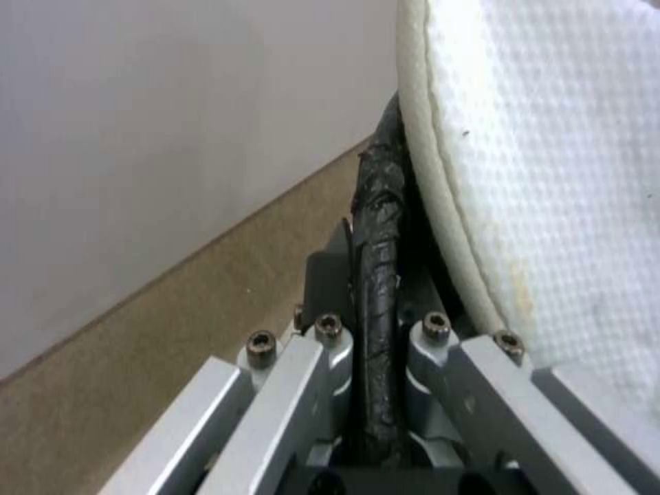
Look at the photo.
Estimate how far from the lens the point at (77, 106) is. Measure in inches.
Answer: Somewhere near 12.3 inches.
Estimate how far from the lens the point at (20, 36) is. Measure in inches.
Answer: Somewhere near 10.2 inches.
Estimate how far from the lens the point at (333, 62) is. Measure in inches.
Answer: Somewhere near 22.4 inches.
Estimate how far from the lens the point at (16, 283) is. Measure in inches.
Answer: Somewhere near 14.6 inches.
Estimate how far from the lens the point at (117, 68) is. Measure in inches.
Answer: Somewhere near 12.7 inches.
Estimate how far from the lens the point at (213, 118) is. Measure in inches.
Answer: Somewhere near 17.4 inches.
